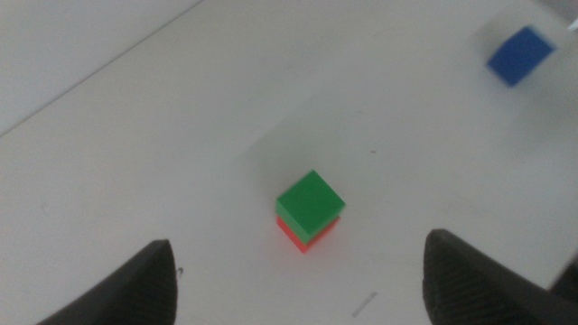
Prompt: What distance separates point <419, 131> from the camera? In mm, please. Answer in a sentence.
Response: The distance from the camera to point <419, 131> is 544 mm.

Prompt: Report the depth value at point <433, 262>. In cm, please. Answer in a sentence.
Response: The camera is separated from point <433, 262> by 11.1 cm.

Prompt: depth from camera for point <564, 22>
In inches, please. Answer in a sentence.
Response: Point <564, 22> lies at roughly 24.6 in from the camera.

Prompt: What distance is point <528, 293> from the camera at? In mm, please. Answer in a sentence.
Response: The distance between the lens and point <528, 293> is 82 mm.

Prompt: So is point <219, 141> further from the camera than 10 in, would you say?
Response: yes

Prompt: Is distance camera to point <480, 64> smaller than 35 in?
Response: yes

